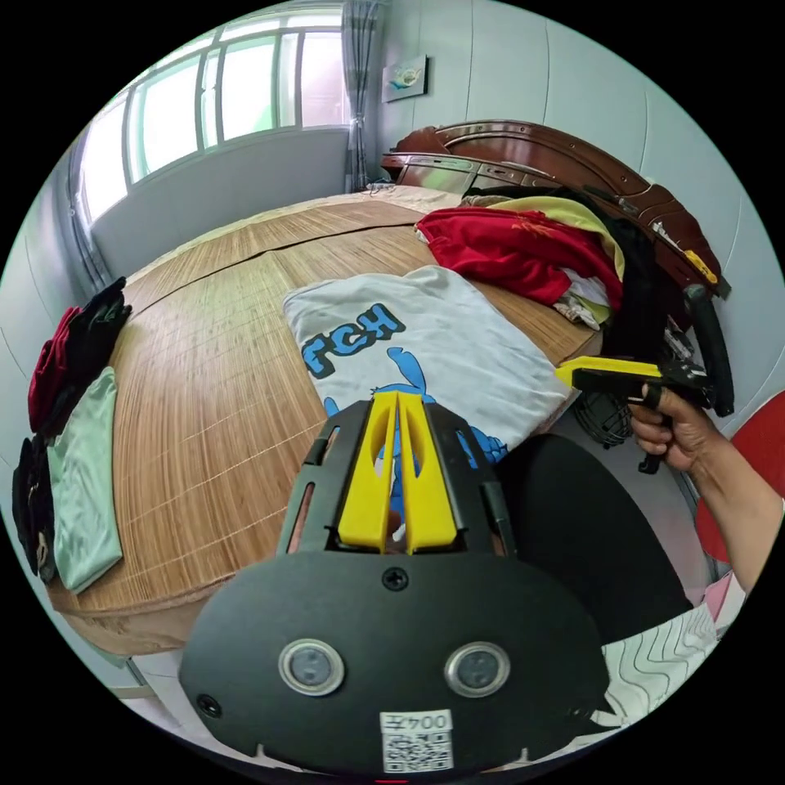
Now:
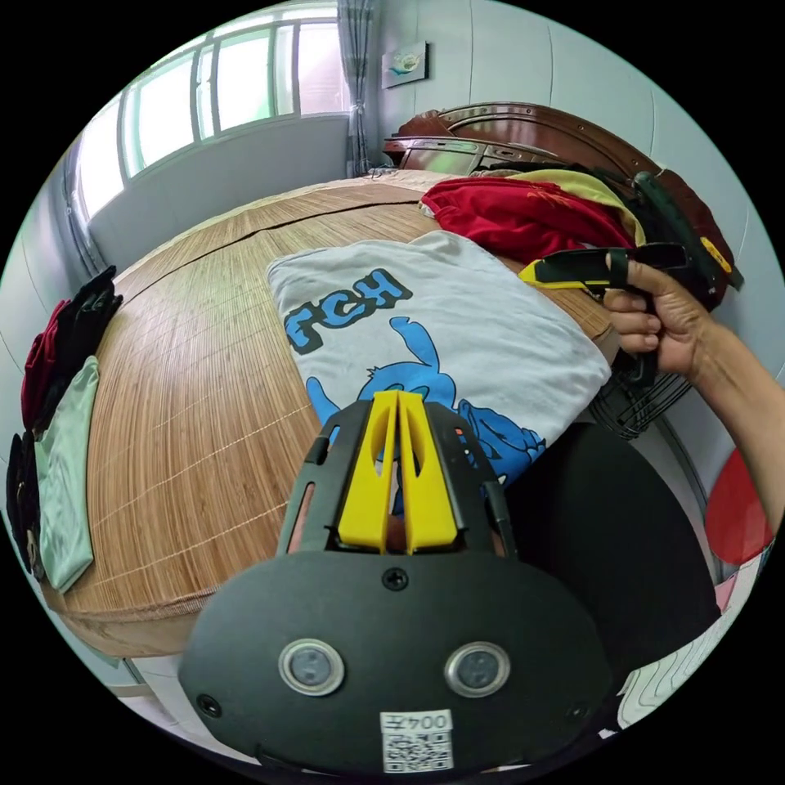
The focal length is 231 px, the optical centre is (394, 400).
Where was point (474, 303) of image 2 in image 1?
[456, 336]
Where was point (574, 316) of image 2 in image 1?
[542, 342]
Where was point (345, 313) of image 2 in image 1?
[351, 343]
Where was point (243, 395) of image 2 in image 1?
[271, 411]
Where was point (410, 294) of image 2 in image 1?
[403, 327]
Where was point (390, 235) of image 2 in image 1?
[387, 262]
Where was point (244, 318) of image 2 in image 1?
[263, 342]
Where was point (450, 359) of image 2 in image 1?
[434, 383]
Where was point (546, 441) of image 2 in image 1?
[508, 446]
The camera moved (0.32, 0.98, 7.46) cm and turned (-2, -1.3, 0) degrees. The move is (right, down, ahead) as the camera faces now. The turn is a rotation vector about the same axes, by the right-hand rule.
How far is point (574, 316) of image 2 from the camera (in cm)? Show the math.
Same point in image 1: (542, 342)
Lens distortion: too large to triangulate
Depth ~ 32.4 cm
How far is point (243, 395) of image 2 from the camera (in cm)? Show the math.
Same point in image 1: (271, 411)
Lens distortion: too large to triangulate
Depth ~ 22.7 cm
